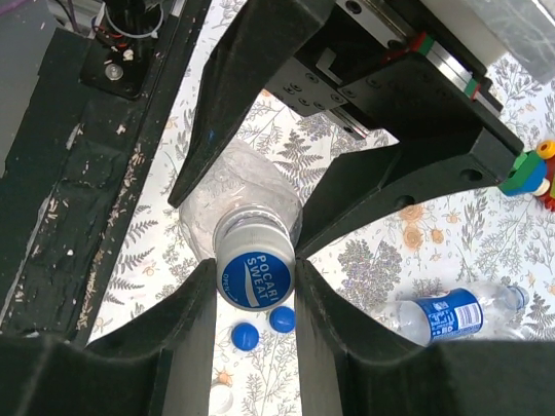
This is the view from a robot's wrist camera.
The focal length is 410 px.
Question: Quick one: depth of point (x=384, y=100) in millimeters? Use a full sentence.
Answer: From the look of it, point (x=384, y=100) is 165 mm from the camera.

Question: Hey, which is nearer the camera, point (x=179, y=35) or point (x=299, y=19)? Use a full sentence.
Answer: Of point (x=299, y=19) and point (x=179, y=35), the one nearer the lens is point (x=299, y=19).

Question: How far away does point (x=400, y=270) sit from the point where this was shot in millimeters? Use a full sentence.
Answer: The depth of point (x=400, y=270) is 531 mm.

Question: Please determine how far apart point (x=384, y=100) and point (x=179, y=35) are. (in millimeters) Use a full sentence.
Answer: The estimated distance from point (x=179, y=35) to point (x=384, y=100) is 412 mm.

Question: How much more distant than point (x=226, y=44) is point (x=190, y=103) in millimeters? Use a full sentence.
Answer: From the viewpoint, point (x=190, y=103) is farther than point (x=226, y=44) by approximately 333 mm.

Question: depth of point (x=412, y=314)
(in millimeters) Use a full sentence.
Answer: Measured from the camera, point (x=412, y=314) is 476 mm away.

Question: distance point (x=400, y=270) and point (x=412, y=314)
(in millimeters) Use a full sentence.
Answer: The distance of point (x=400, y=270) from point (x=412, y=314) is about 70 mm.

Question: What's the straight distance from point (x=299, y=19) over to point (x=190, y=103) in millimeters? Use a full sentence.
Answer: From point (x=299, y=19) to point (x=190, y=103) it is 390 mm.

